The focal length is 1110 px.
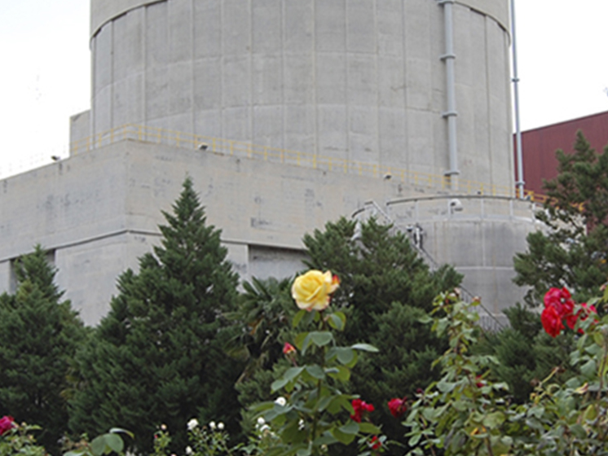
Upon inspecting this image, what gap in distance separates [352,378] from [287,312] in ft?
8.03

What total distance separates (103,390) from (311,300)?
2615 cm

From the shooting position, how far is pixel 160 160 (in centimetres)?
4076

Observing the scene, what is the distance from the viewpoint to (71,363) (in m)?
33.2

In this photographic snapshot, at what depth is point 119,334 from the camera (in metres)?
31.1

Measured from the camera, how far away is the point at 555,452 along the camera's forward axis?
16.6 ft

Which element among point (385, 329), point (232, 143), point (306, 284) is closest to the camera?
point (306, 284)

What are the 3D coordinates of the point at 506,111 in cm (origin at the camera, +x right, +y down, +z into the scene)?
(1030, -595, 5583)

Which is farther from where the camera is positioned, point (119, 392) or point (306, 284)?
point (119, 392)

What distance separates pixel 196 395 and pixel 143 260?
495 cm

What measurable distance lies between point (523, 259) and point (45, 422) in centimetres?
1574

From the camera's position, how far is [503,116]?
5538 cm

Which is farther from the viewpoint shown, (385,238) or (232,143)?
(232,143)

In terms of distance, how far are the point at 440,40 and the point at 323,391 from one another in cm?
4795

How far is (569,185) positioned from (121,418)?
13020mm

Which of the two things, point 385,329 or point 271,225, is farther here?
point 271,225

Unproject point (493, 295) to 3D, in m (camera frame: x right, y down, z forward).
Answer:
(6.48, 2.30, 37.72)

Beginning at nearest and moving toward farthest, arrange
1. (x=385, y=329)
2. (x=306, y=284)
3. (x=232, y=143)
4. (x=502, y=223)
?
(x=306, y=284)
(x=385, y=329)
(x=502, y=223)
(x=232, y=143)

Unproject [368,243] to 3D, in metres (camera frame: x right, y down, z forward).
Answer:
(1.74, 0.43, 29.74)

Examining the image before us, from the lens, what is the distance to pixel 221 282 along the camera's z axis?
31094mm

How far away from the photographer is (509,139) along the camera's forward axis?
56018 mm

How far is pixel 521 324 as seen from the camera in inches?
1064

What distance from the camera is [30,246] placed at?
143ft
